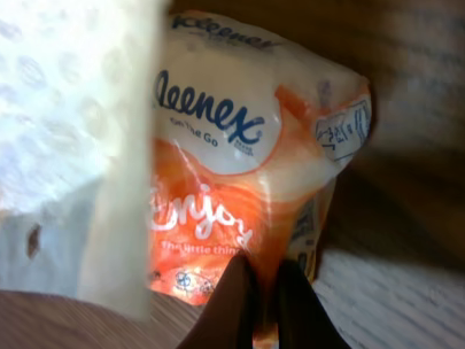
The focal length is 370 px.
Getting the TCP in line with the crinkly white-and-orange plastic packet near (262, 107) takes 0 inches to the left and 2 inches up.
Seen from the camera, the crinkly white-and-orange plastic packet near (262, 107) lies at a depth of 3 inches.
